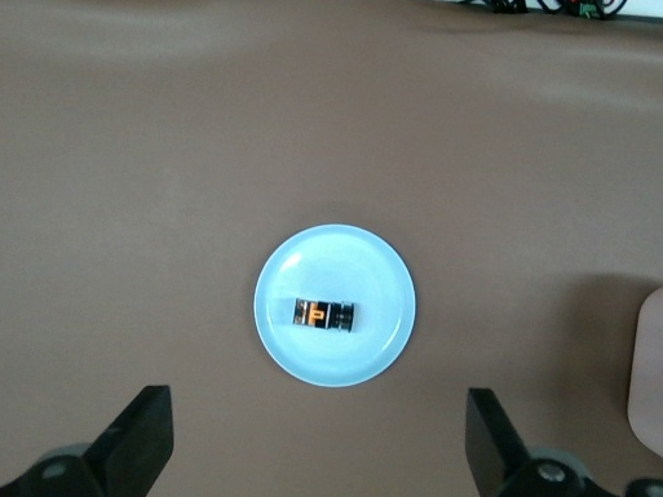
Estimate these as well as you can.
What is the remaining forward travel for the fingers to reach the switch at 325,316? 0.388 m
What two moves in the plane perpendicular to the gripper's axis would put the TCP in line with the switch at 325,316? Left: 0.019 m, down: 0.073 m
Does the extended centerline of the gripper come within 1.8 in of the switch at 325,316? No
